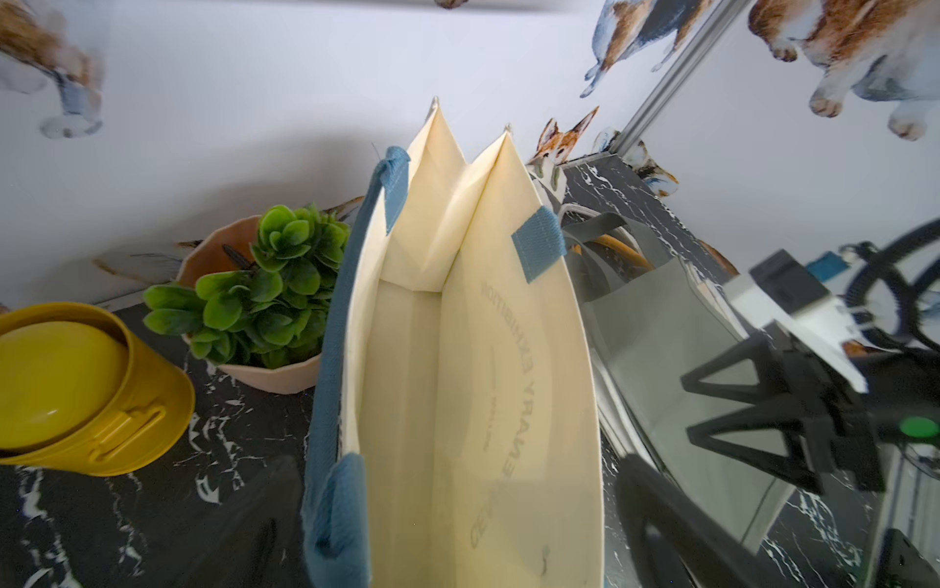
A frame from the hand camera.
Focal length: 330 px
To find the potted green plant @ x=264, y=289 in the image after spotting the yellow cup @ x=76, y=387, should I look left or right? Right
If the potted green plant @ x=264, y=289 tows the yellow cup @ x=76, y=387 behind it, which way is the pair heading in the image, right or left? Right
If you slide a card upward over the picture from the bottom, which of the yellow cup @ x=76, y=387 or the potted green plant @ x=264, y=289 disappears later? The potted green plant
